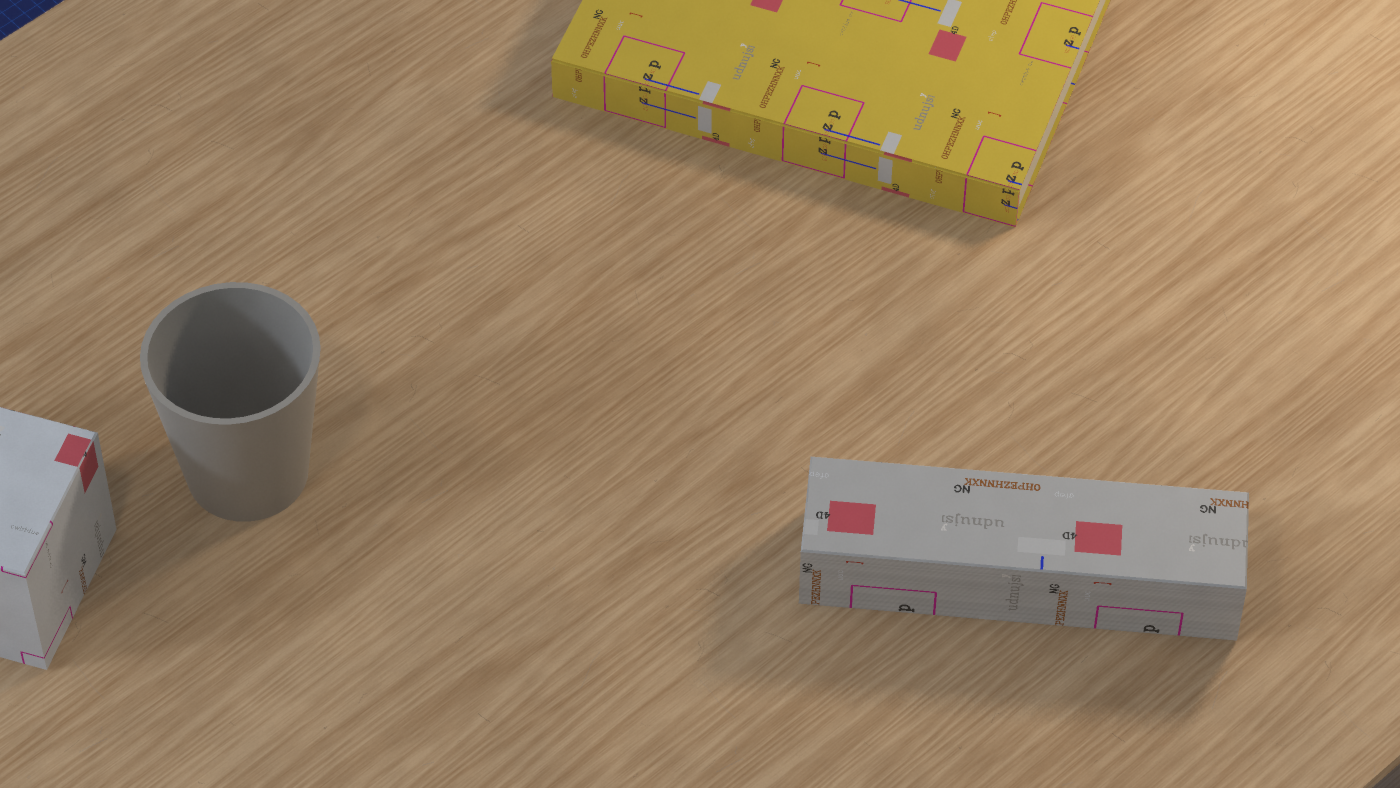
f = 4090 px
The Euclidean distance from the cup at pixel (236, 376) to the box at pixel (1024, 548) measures 0.34 m.
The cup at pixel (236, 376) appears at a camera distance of 1.70 m.
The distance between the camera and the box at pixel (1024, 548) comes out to 1.64 m.
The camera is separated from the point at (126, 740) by 1.63 m.
